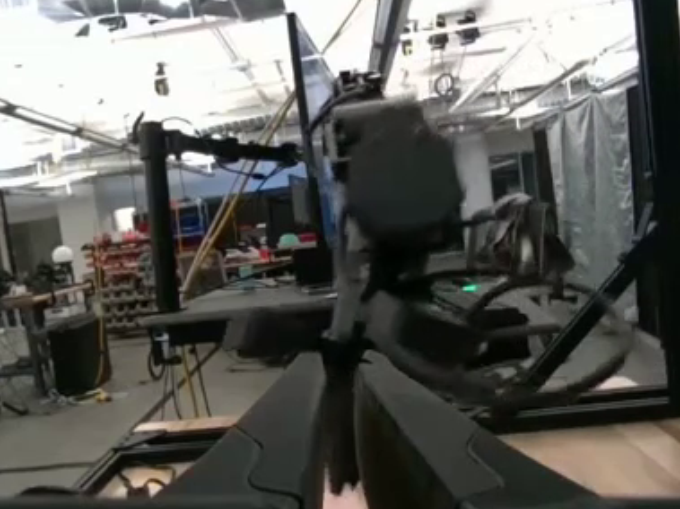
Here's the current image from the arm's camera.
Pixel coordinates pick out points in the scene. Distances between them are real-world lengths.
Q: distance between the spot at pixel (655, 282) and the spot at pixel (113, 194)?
16.0ft
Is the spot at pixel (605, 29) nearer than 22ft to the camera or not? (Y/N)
Y
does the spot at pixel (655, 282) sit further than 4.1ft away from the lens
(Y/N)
N
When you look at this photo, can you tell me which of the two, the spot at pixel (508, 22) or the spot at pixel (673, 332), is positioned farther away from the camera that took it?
The spot at pixel (508, 22)
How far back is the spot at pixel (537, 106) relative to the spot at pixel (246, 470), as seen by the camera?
16.1ft
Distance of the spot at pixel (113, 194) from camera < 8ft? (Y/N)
N
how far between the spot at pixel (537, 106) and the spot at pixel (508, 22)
2.4ft
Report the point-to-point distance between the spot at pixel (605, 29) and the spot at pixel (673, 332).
15.3ft
